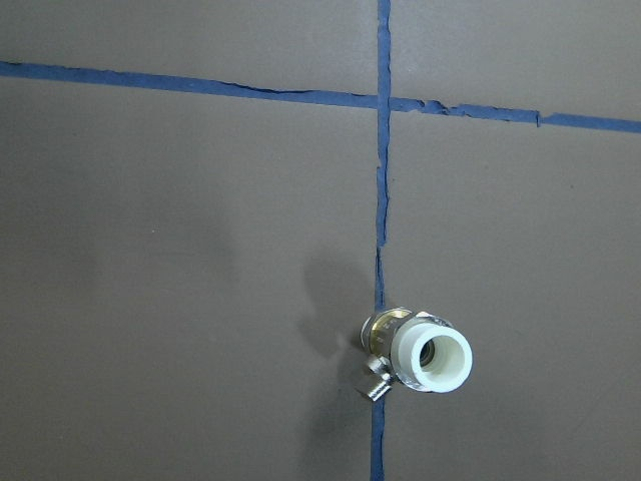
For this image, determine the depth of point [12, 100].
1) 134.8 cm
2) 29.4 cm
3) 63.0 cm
2) 29.4 cm
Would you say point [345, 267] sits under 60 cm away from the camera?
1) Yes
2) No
1) Yes
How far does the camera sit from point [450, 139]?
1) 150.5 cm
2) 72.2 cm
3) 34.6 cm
3) 34.6 cm
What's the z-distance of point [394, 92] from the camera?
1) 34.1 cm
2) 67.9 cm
1) 34.1 cm
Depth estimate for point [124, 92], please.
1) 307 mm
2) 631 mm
1) 307 mm
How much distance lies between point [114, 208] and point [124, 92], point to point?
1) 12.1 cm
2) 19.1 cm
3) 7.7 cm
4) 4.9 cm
3) 7.7 cm
